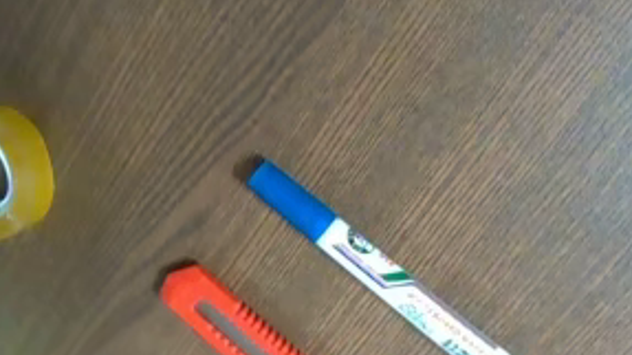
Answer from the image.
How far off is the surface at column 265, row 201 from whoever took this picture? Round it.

The depth is 30 centimeters.

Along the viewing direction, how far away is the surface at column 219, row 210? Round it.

About 32 centimeters from the camera.

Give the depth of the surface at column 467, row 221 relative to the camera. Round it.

About 30 centimeters.

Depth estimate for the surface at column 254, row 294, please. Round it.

It's roughly 32 centimeters from the lens.

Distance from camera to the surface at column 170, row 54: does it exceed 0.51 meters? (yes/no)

No

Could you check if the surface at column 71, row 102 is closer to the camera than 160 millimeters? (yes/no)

No

